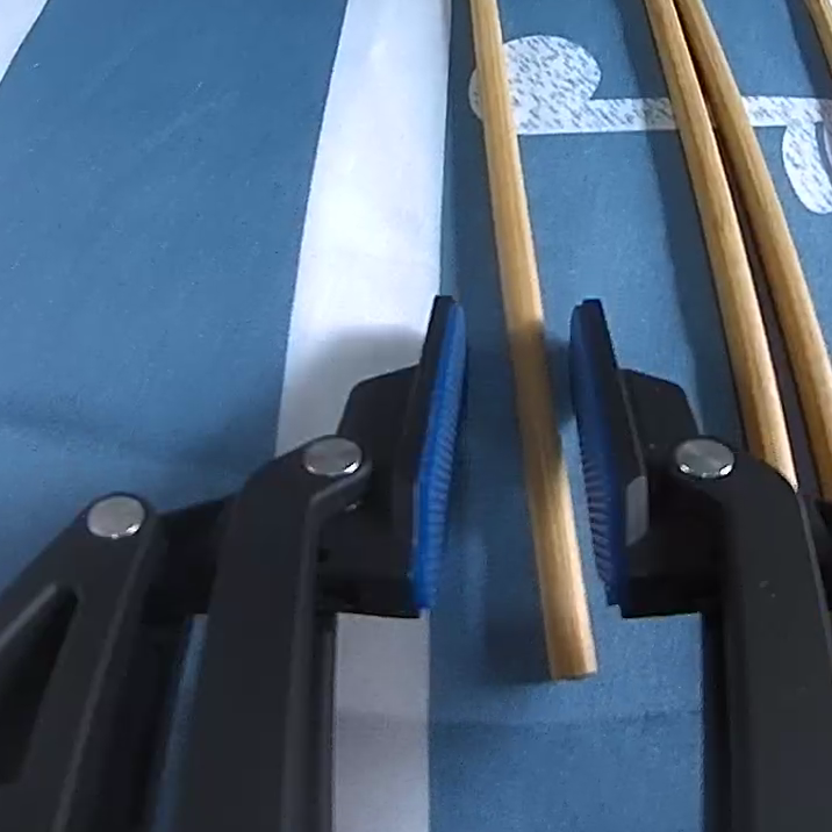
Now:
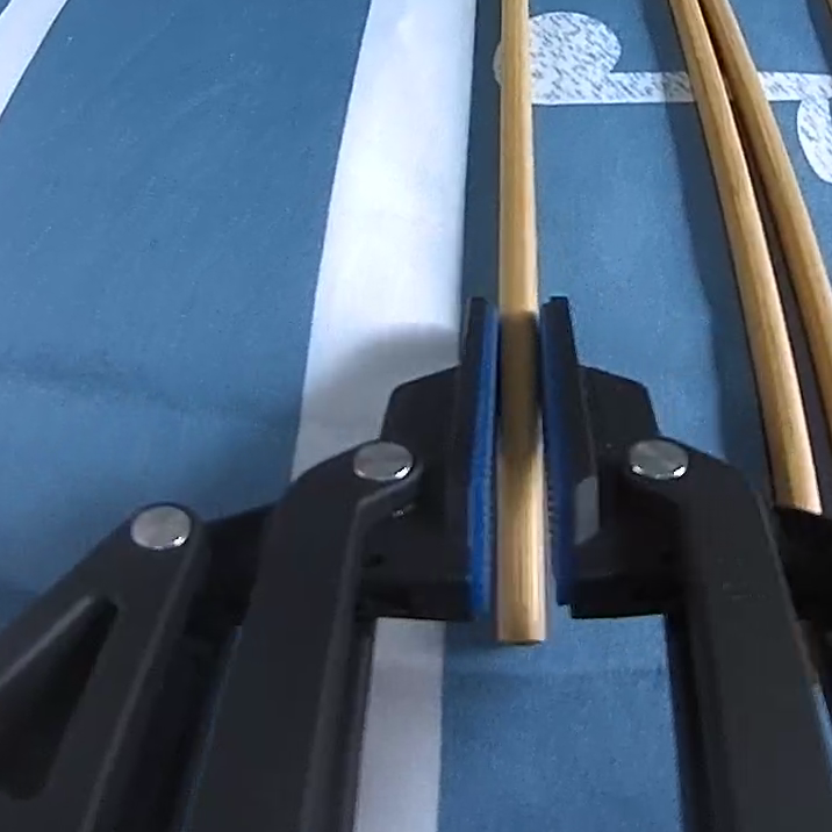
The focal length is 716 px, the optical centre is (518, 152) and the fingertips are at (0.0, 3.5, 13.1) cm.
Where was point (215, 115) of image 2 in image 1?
[183, 147]
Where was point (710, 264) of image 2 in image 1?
[693, 301]
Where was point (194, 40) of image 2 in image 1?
[162, 65]
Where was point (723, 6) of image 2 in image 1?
[705, 26]
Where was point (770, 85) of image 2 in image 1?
[755, 109]
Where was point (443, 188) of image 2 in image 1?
[418, 226]
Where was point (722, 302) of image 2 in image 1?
[705, 342]
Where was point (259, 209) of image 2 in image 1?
[229, 249]
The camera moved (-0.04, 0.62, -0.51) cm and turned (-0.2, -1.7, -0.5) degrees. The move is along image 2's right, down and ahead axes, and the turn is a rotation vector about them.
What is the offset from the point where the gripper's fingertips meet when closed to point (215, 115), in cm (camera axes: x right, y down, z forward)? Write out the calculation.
Same point in image 1: (183, 147)
Lens distortion: significant, but it mostly cancels in the depth
With the camera's turn undone = (183, 147) rotated by (0.2, 1.7, 0.5) degrees = (209, 142)
Parallax in y = 142 - 115 = 27 px
Pixels from centre = 142 - 152 = -10 px
Depth = (focal length * move down - pixels from centre * move ahead) / parallax = (716 * 0.62 - (-10) * (-0.51)) / 27 = (443.92 - 5.1) / 27 = 438.82 / 27 = 16.3 cm
Right of the camera ~ -7.4 cm
Down from the camera ~ -0.9 cm
Offset = (right, down, depth) - fingertips = (-7.4, -0.9, 16.3) - (0.0, 3.5, 13.1) = (-7.4, -4.4, 3.2) cm
Would closing now pinch that exact spot? no
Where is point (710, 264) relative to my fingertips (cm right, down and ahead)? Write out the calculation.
Same point in image 1: (693, 301)
Lens distortion: small
With the camera's turn undone = (693, 301) rotated by (0.2, 1.7, 0.5) degrees = (714, 301)
Parallax in y = 301 - 264 = 37 px
Pixels from centre = 301 - 152 = 149 px
Depth = (focal length * move down - pixels from centre * move ahead) / parallax = (716 * 0.62 - 149 * (-0.51)) / 37 = (443.92 - (-75.99)) / 37 = 519.91 / 37 = 14.1 cm
Right of the camera ~ 3.9 cm
Down from the camera ~ 2.3 cm
Offset = (right, down, depth) - fingertips = (3.9, 2.3, 14.1) - (0.0, 3.5, 13.1) = (3.9, -1.2, 1.0) cm
Would closing now pinch that exact spot? maybe
